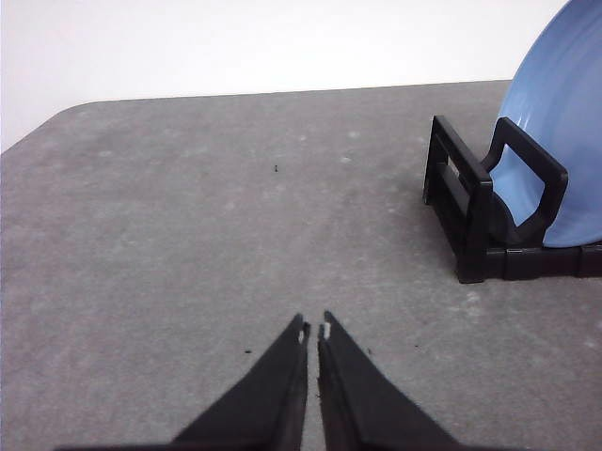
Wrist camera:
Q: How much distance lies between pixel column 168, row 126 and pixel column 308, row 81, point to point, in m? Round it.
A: 0.24 m
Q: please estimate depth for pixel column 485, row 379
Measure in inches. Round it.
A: Close to 9 in.
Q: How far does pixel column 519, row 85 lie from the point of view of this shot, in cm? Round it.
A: Maybe 38 cm.
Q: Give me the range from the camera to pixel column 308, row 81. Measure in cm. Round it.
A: 70 cm, roughly.
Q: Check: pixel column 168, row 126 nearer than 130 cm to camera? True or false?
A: True
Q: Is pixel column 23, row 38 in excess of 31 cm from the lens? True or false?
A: True
